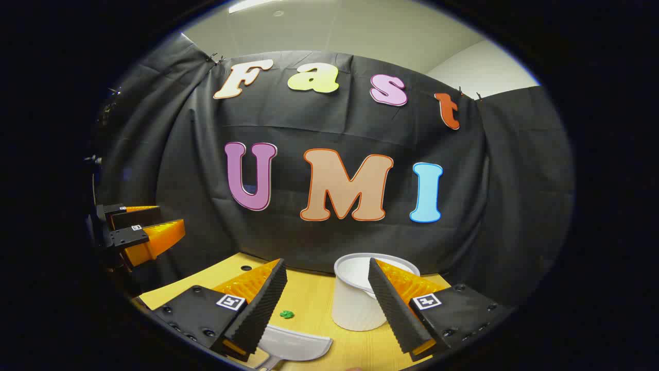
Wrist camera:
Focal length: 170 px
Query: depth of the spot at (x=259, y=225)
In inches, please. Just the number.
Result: 23.6
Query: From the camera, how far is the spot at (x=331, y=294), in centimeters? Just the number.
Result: 51.0
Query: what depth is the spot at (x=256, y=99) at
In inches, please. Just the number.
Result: 25.9
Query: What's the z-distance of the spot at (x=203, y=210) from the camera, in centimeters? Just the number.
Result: 57.8
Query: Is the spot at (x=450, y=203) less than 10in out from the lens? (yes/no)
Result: no
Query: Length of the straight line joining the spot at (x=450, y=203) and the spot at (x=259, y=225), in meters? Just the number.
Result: 0.794
